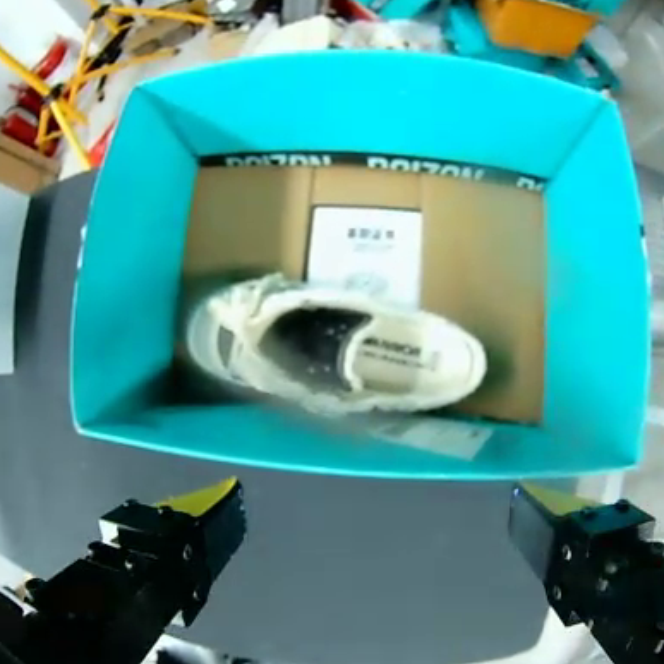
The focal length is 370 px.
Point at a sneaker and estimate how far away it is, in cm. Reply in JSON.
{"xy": [328, 349], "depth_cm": 26.9}
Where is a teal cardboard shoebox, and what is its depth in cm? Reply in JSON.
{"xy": [553, 132], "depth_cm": 24.8}
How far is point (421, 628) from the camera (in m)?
0.35
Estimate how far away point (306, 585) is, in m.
0.35
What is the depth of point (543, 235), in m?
0.34
